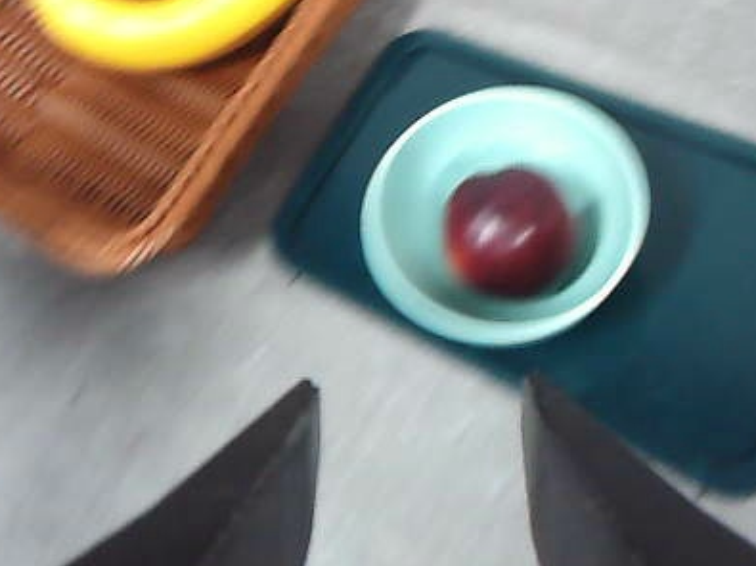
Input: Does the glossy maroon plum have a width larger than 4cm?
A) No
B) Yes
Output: B)
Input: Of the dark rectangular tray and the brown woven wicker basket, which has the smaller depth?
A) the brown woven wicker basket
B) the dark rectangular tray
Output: B)
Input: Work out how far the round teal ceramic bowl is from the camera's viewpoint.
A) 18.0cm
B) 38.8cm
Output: B)
